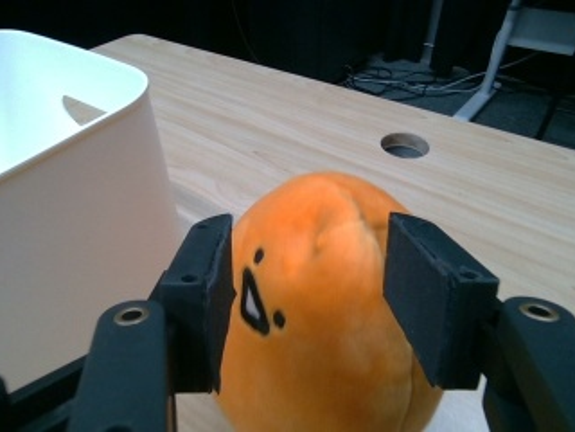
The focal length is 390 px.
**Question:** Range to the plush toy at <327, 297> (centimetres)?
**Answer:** 11 cm.

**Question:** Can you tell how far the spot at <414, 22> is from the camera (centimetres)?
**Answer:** 203 cm.

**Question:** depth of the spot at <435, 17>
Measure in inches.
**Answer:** 79 in.

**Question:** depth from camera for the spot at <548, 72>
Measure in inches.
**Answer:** 73 in.

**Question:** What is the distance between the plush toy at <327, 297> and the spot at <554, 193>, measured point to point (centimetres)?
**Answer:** 34 cm.

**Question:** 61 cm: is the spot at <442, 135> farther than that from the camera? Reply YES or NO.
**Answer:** NO.

